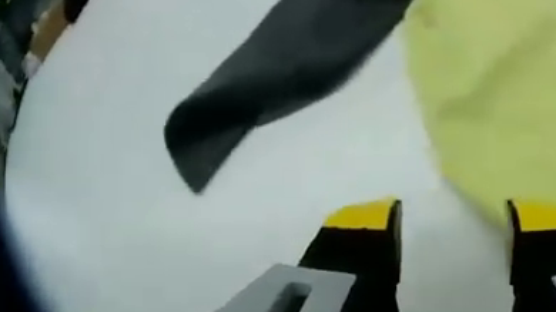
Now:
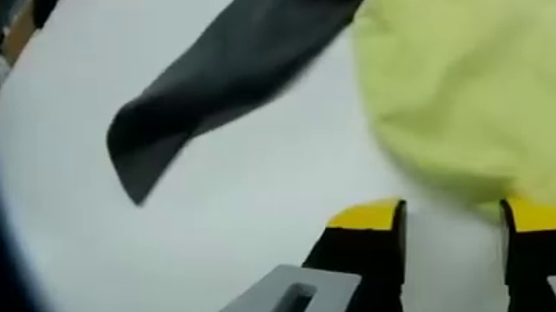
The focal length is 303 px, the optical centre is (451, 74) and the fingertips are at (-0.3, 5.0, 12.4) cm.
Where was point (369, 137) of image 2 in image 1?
[418, 132]
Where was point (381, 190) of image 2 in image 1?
[425, 181]
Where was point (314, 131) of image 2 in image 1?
[369, 125]
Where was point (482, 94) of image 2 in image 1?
[519, 92]
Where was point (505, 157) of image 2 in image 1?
[536, 153]
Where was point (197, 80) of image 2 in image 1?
[253, 74]
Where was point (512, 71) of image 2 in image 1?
[546, 70]
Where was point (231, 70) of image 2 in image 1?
[287, 65]
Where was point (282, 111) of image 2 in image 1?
[339, 105]
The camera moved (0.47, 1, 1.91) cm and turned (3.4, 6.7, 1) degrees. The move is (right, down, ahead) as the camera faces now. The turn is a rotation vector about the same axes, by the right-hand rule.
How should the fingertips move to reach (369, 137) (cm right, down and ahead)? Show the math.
Match in image 1: (418, 132)
Lens distortion: too large to triangulate
Depth ≈ 15.3 cm
Right of the camera ≈ -4.3 cm
Down from the camera ≈ 3.3 cm
Offset = (right, down, depth) - fingertips = (-4.3, 3.3, 15.3) - (-0.3, 5.0, 12.4) = (-4.0, -1.7, 2.9) cm
Is that point where the fingertips would close? no
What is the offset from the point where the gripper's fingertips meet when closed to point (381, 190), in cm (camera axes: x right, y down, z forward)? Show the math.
Match in image 1: (425, 181)
Lens distortion: too large to triangulate
Depth ≈ 13.5 cm
Right of the camera ≈ -3.3 cm
Down from the camera ≈ 5.5 cm
Offset = (right, down, depth) - fingertips = (-3.3, 5.5, 13.5) - (-0.3, 5.0, 12.4) = (-3.0, 0.5, 1.1) cm
Is that point where the fingertips would close? maybe
